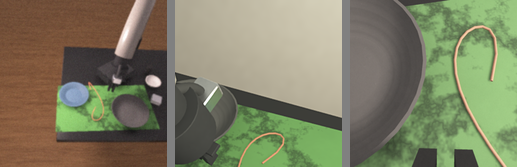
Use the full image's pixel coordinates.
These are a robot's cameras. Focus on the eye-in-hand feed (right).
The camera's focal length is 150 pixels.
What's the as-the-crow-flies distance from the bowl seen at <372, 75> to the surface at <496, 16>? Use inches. 6.5in.
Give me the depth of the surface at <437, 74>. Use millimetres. 162mm.
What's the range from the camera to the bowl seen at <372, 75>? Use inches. 6.2in.
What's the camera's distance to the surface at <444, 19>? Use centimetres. 18.4cm.
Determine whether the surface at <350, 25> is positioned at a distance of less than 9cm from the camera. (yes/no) No.
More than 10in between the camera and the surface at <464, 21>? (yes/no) No.
